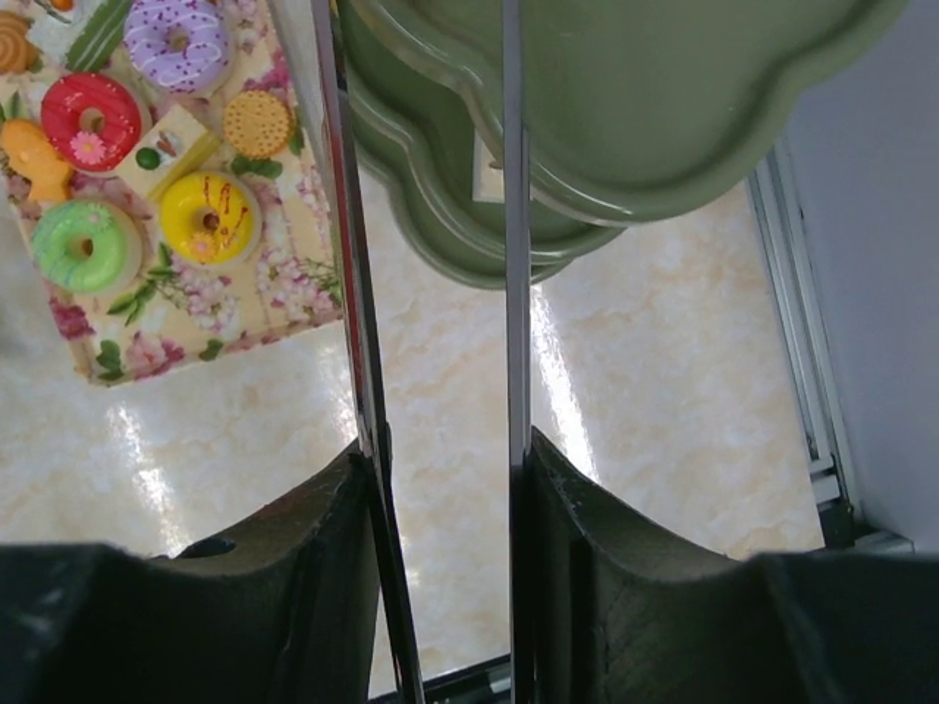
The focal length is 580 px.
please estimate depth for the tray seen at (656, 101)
Approx. 7.9 in.
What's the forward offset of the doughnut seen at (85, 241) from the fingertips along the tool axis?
Approx. 9.5 in.
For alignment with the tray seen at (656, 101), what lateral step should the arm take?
2.7 in right.
